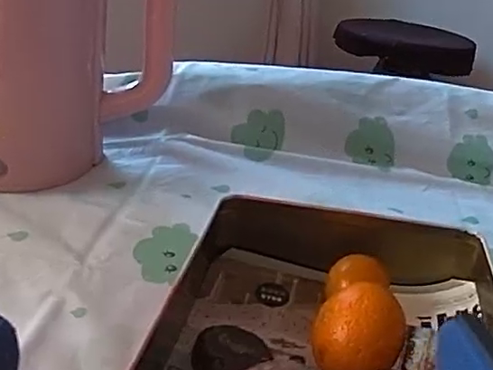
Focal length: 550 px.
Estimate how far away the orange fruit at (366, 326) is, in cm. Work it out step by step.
Physical span ≈ 4.3 cm
Edge pixels: (312, 354), (402, 309)
Span in the image = √((402 − 312)² + (354 − 309)²) = 101 px
Distance = focal length × physical span ÷ span in the image = 550 × 4.3 ÷ 101 = 23.4 cm
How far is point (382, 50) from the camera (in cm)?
204.1
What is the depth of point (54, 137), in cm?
39.2
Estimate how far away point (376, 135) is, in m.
0.463
